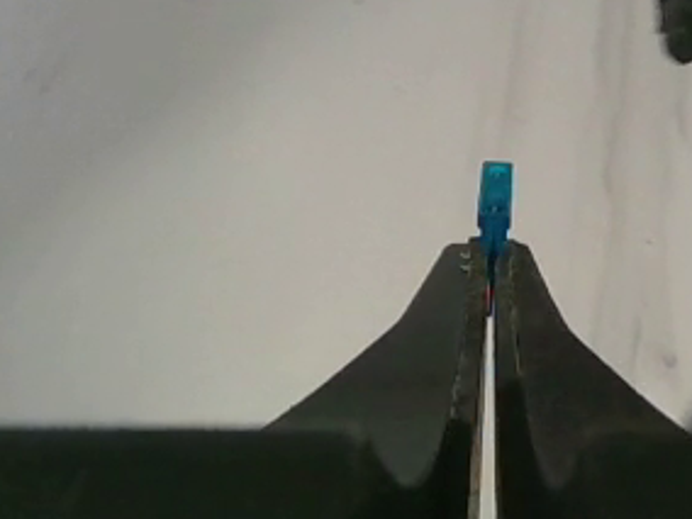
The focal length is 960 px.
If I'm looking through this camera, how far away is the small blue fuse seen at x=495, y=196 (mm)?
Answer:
146 millimeters
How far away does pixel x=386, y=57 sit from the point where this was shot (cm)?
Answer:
40.4 centimeters
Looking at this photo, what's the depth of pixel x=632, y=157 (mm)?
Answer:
402 millimeters
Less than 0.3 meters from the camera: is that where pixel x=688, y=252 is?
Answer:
no
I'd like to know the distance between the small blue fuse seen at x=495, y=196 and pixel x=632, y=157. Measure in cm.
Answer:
27.7 centimeters
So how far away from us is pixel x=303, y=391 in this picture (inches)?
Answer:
12.9 inches
